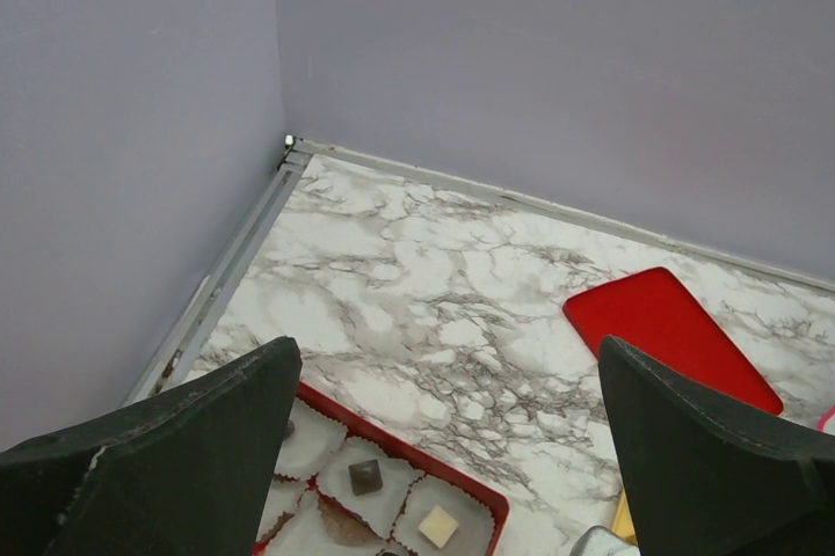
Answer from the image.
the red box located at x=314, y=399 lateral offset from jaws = Left: 137 millimeters.
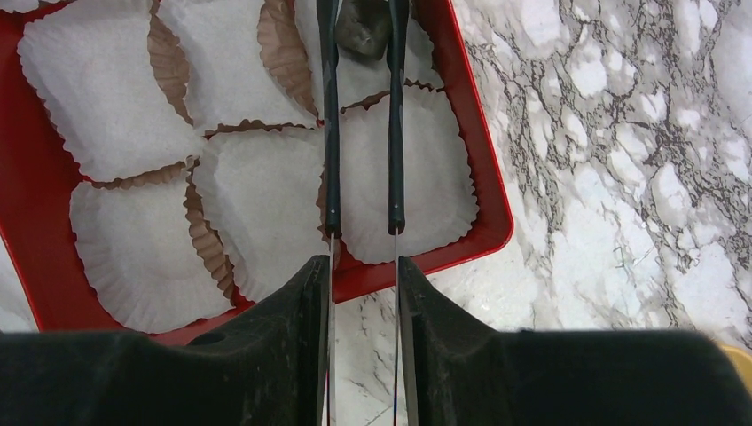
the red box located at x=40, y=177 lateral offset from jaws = Left: 149 millimeters.
